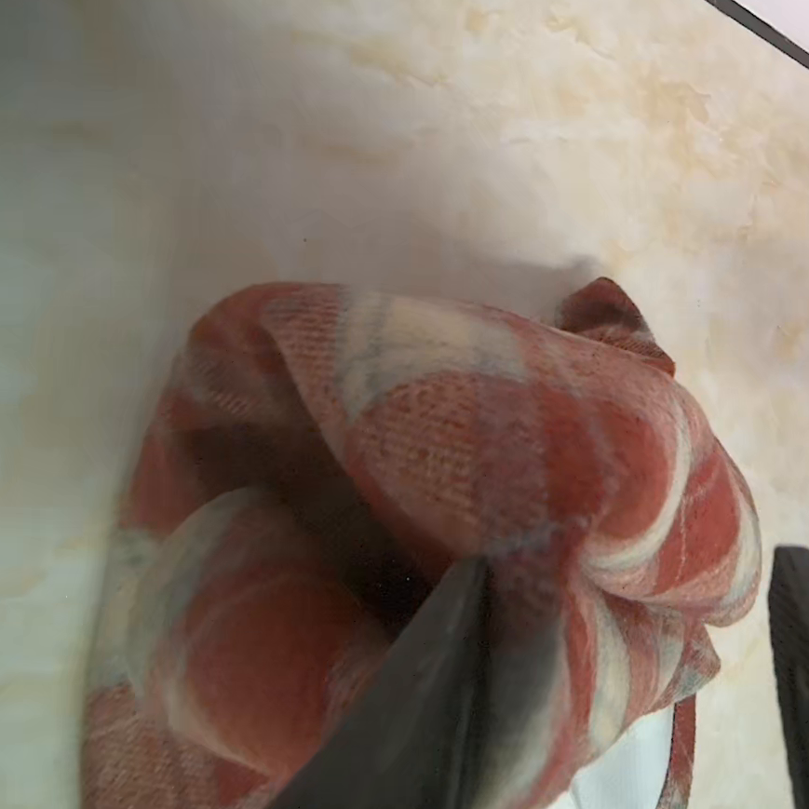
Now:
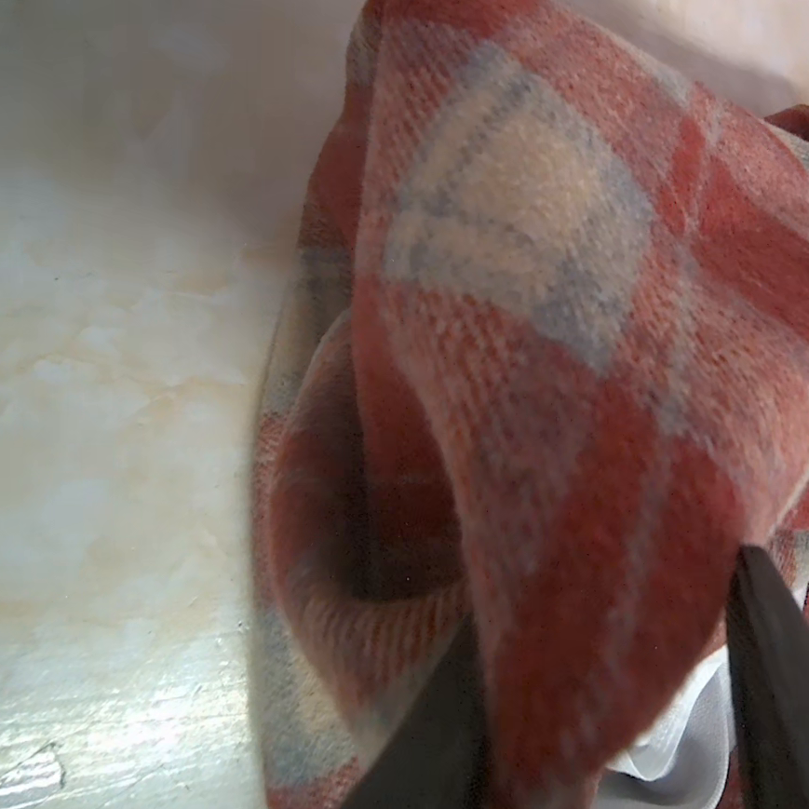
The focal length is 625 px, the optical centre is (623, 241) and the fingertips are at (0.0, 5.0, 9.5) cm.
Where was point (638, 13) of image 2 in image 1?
[436, 234]
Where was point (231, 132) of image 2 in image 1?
[38, 443]
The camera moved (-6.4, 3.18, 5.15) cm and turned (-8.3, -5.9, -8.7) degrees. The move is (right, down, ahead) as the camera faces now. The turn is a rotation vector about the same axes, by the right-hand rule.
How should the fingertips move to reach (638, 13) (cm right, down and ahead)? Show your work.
Same point in image 1: (436, 234)
Lens distortion: small
Corrected for the turn = (436, 234) rotated by (8.3, 5.9, 8.7) degrees = (512, 121)
Shift in x = 512 − 638 = -126 px
Pixels from centre = 512 − 623 = -111 px
Depth = (focal length × move right − pixels from centre × move ahead) ÷ shift = (625 × (-6.4) − (-111) × 5.15) ÷ (-126) = (-4000 − (-571.65)) ÷ (-126) = -3428.35 ÷ (-126) = 27.2 cm
Right of the camera ≈ 0.6 cm
Down from the camera ≈ -9.3 cm
Offset = (right, down, depth) − fingertips = (0.6, -9.3, 27.2) − (0.0, 5.0, 9.5) = (0.6, -14.3, 17.7) cm
Would closing now pinch that exact spot? no
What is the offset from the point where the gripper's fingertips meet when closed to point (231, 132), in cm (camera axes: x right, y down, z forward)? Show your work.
Same point in image 1: (38, 443)
Lens distortion: small, but non-square pixels can throw off triangulation
Estimated depth ≈ 18.1 cm
Right of the camera ≈ -11.4 cm
Down from the camera ≈ -3.0 cm
Offset = (right, down, depth) − fingertips = (-11.4, -3.0, 18.1) − (0.0, 5.0, 9.5) = (-11.4, -8.0, 8.6) cm
Would closing now pinch that exact spot? no
